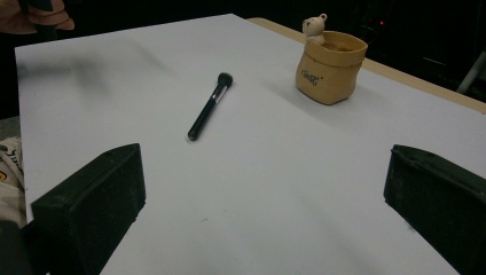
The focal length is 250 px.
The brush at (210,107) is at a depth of 32.0 centimetres.
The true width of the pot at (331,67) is 7.5 centimetres.
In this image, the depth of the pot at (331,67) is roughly 30.9 centimetres.
